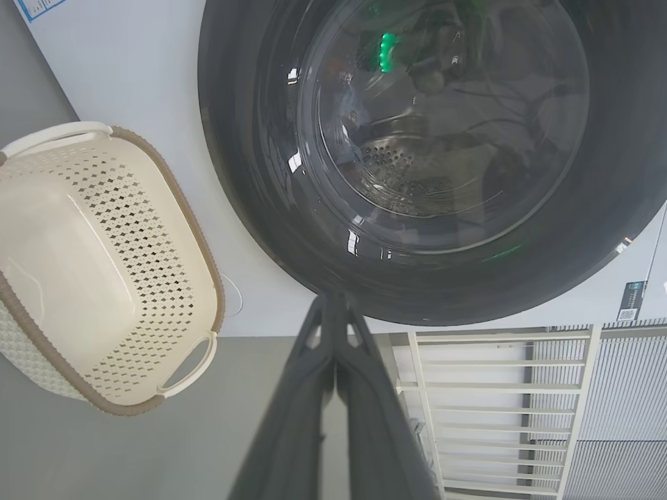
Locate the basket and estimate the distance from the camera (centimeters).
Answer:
(3,291), 25.3 centimeters

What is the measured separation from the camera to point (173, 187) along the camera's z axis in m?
0.436

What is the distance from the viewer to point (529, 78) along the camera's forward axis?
31.4 centimetres

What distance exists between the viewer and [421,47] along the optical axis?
33.6 centimetres

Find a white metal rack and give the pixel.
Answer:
(497, 403)

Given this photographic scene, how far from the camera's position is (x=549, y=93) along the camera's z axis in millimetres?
311

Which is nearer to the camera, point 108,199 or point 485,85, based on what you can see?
point 485,85

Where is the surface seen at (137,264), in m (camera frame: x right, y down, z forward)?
(-0.284, 0.021, 0.497)

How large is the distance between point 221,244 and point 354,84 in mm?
284

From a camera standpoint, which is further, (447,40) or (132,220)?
(132,220)

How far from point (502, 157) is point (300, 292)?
0.324 metres

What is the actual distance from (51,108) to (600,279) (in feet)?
2.349

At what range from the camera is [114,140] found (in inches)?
14.79

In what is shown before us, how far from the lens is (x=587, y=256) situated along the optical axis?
343mm

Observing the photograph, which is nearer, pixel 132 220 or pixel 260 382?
pixel 132 220

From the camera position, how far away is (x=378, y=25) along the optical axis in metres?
0.330

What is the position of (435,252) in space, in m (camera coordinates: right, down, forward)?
(0.123, 0.003, 0.408)

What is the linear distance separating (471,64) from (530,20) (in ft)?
0.200

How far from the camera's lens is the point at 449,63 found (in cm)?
33.8
